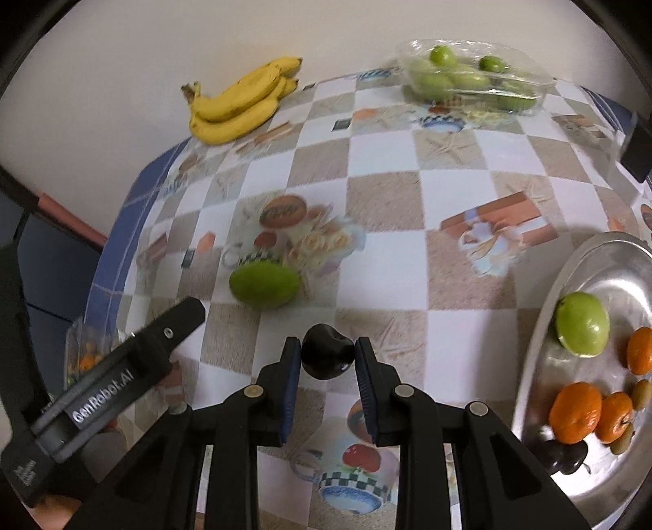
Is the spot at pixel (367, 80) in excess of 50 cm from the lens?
no
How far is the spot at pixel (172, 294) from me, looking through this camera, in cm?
26.5 cm
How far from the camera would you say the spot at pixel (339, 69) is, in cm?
30.5 cm
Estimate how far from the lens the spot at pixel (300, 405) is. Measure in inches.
6.6 in
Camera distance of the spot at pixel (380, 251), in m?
0.187 m
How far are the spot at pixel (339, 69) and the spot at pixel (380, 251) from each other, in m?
0.350 m
